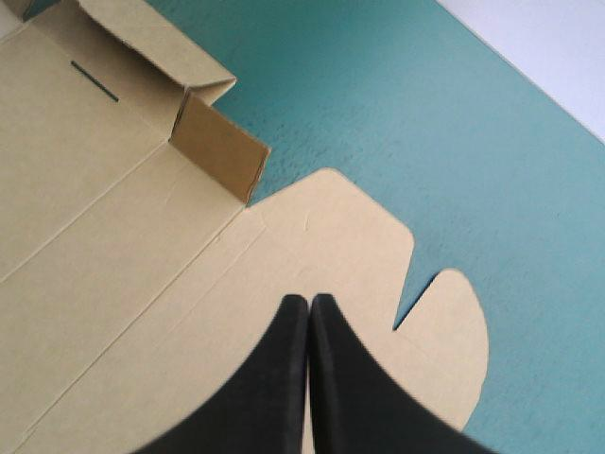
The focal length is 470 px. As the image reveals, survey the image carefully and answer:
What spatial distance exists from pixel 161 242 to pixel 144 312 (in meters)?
0.06

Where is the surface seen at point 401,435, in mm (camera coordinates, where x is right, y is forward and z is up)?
(13, 63, -31)

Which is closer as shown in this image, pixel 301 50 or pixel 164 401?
pixel 164 401

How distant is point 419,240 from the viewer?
48.0cm

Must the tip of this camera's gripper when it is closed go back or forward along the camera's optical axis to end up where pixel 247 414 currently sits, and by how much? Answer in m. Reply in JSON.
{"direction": "back", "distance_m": 0.054}

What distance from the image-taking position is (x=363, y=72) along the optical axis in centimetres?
53.8

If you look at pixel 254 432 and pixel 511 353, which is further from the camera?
pixel 511 353

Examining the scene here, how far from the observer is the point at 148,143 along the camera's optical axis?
44.6cm

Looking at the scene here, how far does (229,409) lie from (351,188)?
42.0cm

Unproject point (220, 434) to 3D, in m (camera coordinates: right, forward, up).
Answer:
(-0.011, 0.063, -0.031)

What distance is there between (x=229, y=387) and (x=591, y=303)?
1.763ft

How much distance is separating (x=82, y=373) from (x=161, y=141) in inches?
8.36

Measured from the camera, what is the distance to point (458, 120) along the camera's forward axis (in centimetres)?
54.7

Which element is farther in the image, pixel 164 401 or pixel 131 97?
pixel 131 97

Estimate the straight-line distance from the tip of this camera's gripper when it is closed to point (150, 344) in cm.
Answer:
30.4

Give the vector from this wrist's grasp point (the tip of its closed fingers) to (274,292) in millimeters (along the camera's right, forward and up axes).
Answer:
(-26, 304, -48)

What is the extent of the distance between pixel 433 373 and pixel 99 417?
0.29 metres

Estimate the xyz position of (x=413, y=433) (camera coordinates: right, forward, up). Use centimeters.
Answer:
(1.5, 6.3, -3.1)

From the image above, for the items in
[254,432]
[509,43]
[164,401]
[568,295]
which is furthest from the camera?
[509,43]

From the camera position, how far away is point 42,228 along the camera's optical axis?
397 mm

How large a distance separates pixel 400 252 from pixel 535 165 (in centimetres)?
21.4

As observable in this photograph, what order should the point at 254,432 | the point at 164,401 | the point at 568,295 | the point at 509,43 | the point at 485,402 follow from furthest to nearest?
the point at 509,43
the point at 568,295
the point at 485,402
the point at 164,401
the point at 254,432

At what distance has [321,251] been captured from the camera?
452 mm

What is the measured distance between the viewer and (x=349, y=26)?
55.5cm

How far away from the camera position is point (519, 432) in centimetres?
43.5

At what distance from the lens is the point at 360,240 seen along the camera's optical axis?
1.525 ft

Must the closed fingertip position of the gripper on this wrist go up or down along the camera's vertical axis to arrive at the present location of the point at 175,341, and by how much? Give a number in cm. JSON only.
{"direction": "down", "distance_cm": 8.2}
